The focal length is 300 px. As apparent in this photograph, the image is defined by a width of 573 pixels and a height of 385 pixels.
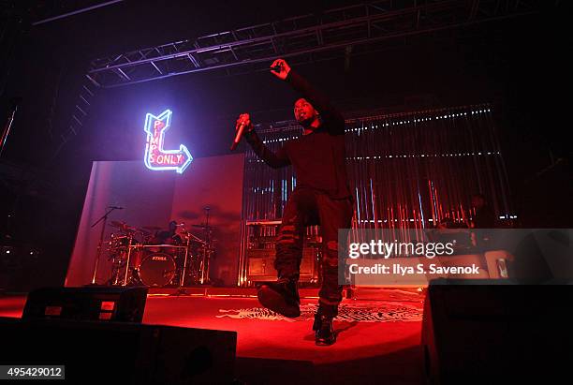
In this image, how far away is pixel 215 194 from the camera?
28.6 feet

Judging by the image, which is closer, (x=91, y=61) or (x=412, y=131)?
(x=91, y=61)

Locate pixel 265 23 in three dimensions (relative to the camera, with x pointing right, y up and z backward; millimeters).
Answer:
(-394, 3155, -5566)

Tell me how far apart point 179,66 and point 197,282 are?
5.04m

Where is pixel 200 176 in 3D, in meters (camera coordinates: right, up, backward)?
(-2.57, 0.48, -8.91)

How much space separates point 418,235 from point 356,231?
4.66ft

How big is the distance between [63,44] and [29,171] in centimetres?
255

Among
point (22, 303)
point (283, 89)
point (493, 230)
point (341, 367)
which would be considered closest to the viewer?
point (341, 367)

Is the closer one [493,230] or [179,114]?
[493,230]

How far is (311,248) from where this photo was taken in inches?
236

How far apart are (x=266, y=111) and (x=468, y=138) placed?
17.0ft

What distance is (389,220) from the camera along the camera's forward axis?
734cm

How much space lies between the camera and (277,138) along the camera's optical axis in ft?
28.8

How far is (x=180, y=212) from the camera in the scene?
8680 mm

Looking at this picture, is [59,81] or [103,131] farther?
[103,131]

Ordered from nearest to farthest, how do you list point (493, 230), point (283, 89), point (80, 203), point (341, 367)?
point (341, 367) < point (493, 230) < point (80, 203) < point (283, 89)

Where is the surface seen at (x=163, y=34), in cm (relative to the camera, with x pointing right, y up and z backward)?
(-241, 310, -582)

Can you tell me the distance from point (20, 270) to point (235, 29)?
6.10m

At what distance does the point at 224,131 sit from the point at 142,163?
2455 millimetres

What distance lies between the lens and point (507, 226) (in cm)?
640

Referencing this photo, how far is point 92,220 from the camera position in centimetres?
725

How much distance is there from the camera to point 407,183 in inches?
294

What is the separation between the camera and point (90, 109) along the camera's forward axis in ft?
23.2
